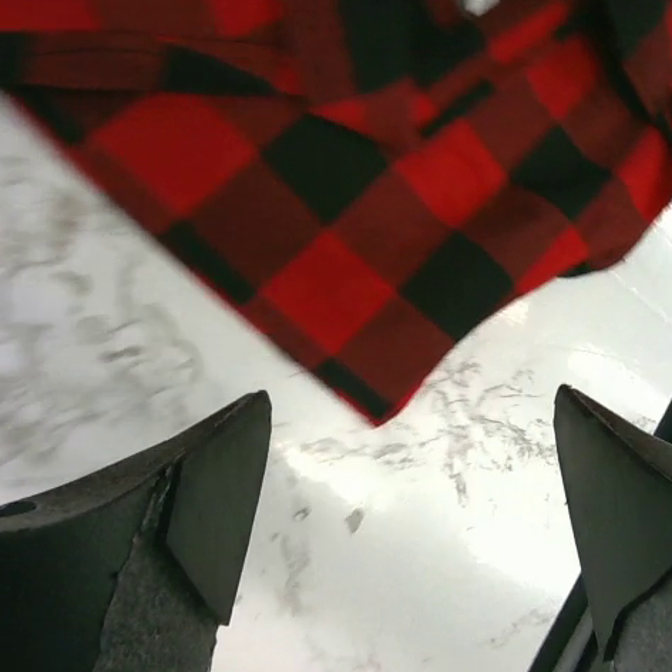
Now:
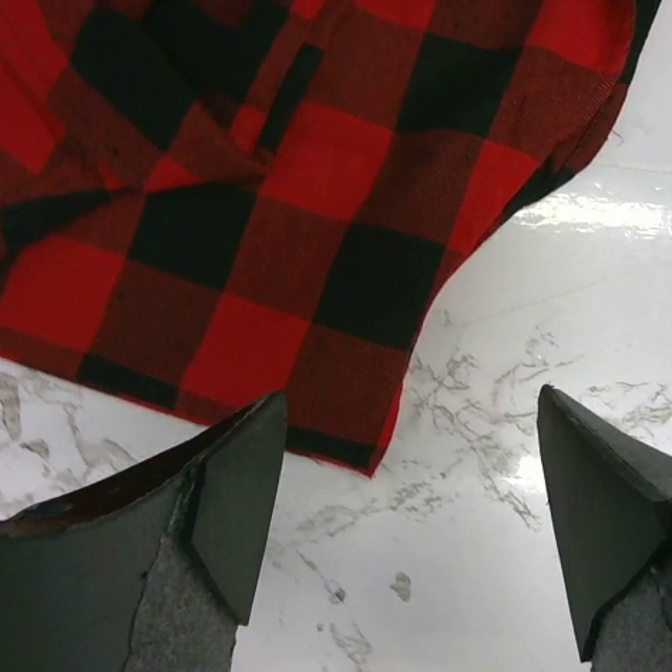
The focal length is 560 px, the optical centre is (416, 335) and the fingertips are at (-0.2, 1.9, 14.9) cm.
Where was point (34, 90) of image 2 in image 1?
out of view
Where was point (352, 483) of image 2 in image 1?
[357, 426]
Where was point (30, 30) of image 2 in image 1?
out of view
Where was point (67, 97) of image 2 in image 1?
[308, 2]
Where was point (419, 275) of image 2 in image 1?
[487, 294]
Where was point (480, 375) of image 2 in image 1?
[478, 381]
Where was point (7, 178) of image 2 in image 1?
[194, 23]
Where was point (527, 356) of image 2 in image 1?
[511, 381]
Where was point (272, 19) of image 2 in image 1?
[472, 44]
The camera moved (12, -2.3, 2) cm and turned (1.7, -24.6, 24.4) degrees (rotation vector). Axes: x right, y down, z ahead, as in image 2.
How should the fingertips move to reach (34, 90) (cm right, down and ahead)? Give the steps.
Match in image 1: out of view, so can't triangulate
Depth ≈ 19.1 cm
Right of the camera ≈ -13.2 cm
Down from the camera ≈ -8.5 cm
Offset = (right, down, depth) − fingertips = (-13.2, -8.5, 19.1) − (-0.2, 1.9, 14.9) = (-13.0, -10.4, 4.2) cm
Between the fingers? no
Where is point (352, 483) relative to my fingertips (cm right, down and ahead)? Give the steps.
Match in image 1: (357, 426)
Lens distortion: small
With the camera's turn undone = (357, 426) rotated by (-1.7, 24.6, -24.4) degrees = (648, 413)
Parallax in x = 648 − 352 = 296 px
Pixels from centre = 648 − 416 = 232 px
Depth = (focal length × move right − pixels from centre × move ahead) / parallax = (560 × 12 − 232 × 2) / 296 = (6720 − 464) / 296 = 6256 / 296 = 21.1 cm
Right of the camera = (x − centre x) × depth / focal length = (352 − 416) × 21.1 / 560 = -2.4 cm
Down from the camera = (y − centre y) × depth / focal length = (483 − 335) × 21.1 / 560 = 5.6 cm
Offset = (right, down, depth) − fingertips = (-2.4, 5.6, 21.1) − (-0.2, 1.9, 14.9) = (-2.2, 3.7, 6.2) cm
Between the fingers? no
